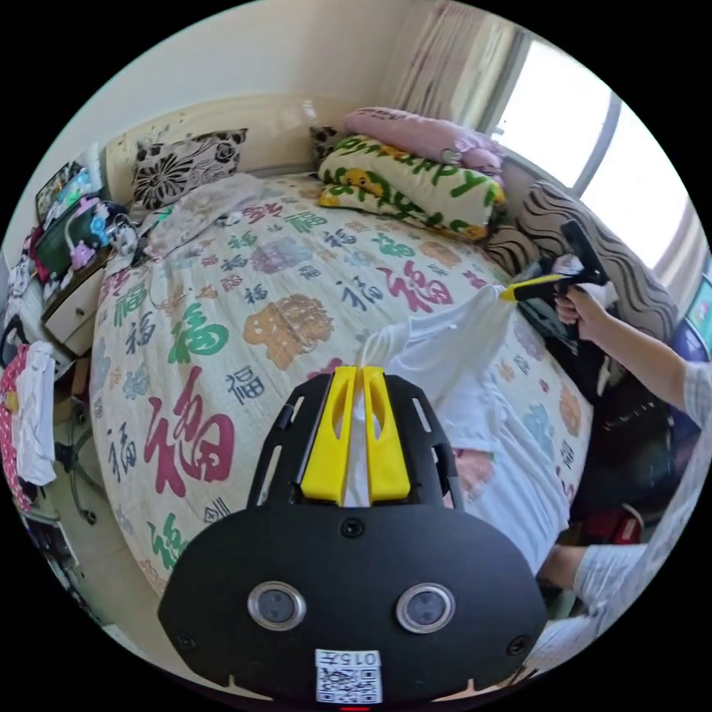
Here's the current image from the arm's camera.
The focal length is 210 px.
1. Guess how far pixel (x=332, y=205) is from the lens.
75.0 centimeters
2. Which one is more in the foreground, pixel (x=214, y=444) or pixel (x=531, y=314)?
pixel (x=214, y=444)
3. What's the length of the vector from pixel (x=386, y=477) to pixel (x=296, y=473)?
3.1 centimeters
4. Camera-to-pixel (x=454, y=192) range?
62.8 centimeters
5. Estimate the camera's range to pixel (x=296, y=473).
6.3 centimeters
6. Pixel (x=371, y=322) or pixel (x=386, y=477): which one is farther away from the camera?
pixel (x=371, y=322)
